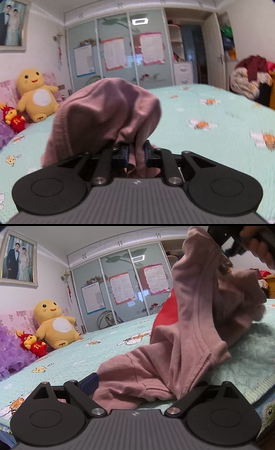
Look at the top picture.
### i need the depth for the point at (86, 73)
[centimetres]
Around 235.7 cm.

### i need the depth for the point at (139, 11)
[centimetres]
Around 194.2 cm.

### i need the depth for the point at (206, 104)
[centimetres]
Around 78.3 cm.

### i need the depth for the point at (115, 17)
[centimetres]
Around 200.3 cm.

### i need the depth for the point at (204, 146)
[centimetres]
Around 39.0 cm.

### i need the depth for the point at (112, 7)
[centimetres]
Around 188.8 cm.

